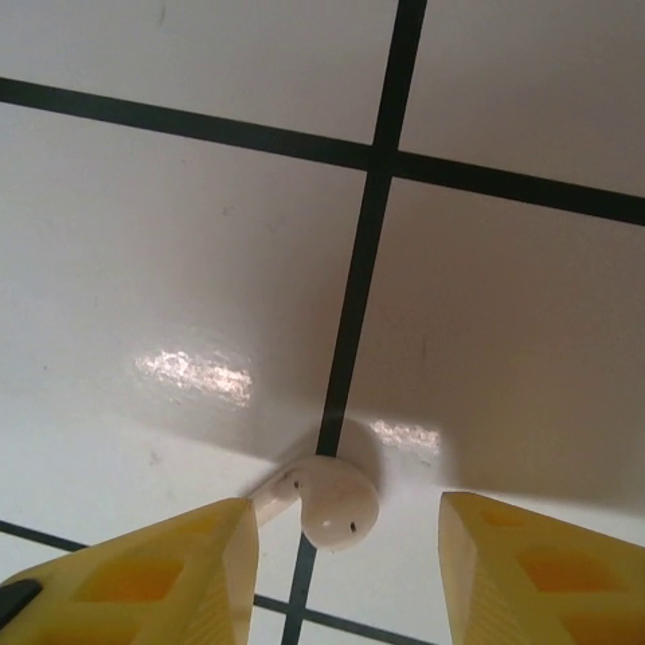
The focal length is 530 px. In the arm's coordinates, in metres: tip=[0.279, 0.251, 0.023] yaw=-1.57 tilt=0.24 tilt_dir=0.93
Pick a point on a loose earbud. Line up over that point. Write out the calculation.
Loose earbud: pixel (335, 504)
Going straight down, the gripper lands at: (352, 500)
Offset right in the picture ≈ -0.003 m
Offset up in the picture ≈ -0.001 m
Picture right, in the arm's axes = (cos(yaw), sin(yaw)) = (cos(-1.57), sin(-1.57)) = (0.001, -1.000)
Picture up, in the arm's axes = (-sin(yaw), cos(yaw)) = (1.000, 0.001)
Move = offset right × picture right + offset up × picture up = -0.003 × (0.001, -1.000) + (-0.001) × (1.000, 0.001) = (-0.001, 0.003) m
Goal = tip + move = (0.279, 0.251) + (-0.001, 0.003) = (0.278, 0.254) m
Distance to move = √((-0.001)² + 0.003²) = 0.003 m
Lined up to begin with (within 0.02 m)? 0.003 < 0.02, so yes
